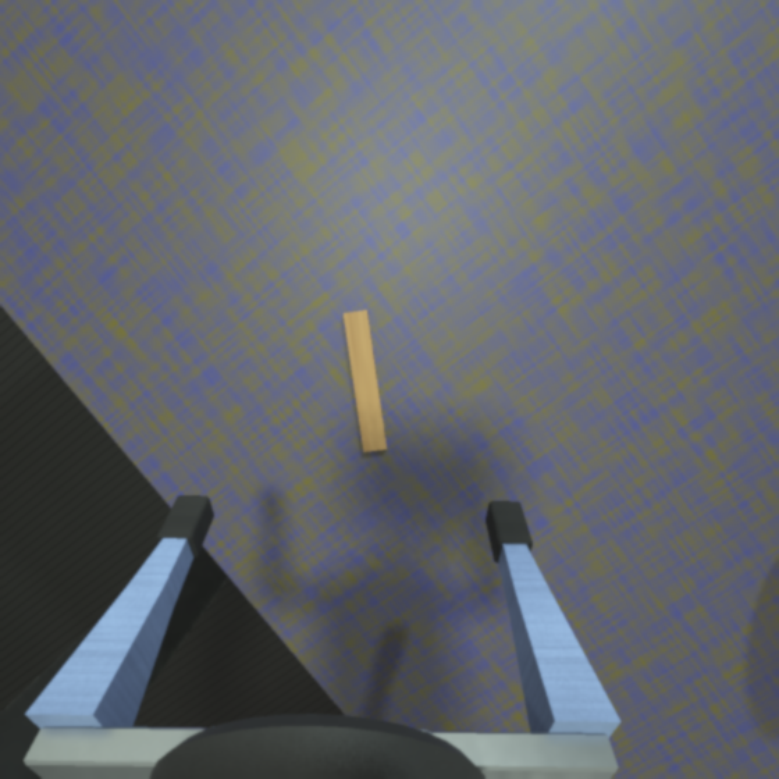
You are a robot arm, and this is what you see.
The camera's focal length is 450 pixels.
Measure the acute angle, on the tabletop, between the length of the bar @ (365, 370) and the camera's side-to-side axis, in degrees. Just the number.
82
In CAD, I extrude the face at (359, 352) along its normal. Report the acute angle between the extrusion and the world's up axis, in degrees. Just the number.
0
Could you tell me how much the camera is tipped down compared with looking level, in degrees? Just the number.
82
